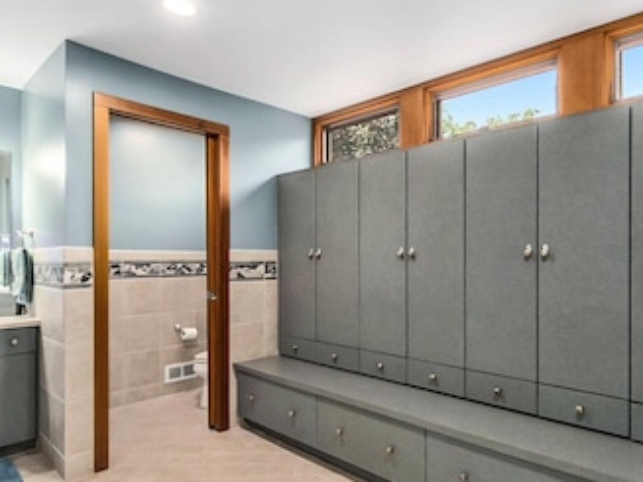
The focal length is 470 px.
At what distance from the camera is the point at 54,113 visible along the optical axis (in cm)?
295

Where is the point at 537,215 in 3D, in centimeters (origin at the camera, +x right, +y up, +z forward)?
(106, 12, 221)

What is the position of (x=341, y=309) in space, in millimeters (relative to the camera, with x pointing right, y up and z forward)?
(151, -480, 3175)

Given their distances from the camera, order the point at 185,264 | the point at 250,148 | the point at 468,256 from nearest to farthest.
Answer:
the point at 468,256 → the point at 250,148 → the point at 185,264

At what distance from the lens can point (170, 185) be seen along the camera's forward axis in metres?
4.51

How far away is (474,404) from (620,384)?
729 mm

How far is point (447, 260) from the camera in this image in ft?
8.45

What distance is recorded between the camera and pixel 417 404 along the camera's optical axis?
2.43 meters

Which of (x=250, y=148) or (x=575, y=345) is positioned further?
(x=250, y=148)

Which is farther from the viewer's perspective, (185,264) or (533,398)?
(185,264)

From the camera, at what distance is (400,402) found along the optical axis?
2.47m

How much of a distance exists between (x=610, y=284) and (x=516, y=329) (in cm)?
49

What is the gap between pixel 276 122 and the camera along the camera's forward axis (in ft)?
12.6

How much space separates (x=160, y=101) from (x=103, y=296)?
1290 mm

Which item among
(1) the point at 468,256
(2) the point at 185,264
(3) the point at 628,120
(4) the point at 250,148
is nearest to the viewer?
(3) the point at 628,120

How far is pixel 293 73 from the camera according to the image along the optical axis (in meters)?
3.16

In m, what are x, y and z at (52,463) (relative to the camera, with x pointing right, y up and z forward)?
(-1.61, -1.35, 2.90)

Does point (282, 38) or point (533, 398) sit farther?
point (282, 38)

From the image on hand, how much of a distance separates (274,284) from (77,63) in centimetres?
189

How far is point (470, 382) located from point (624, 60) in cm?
185

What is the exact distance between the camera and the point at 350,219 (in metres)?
3.13

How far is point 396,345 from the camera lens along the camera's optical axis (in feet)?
9.26

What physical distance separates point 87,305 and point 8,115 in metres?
1.68
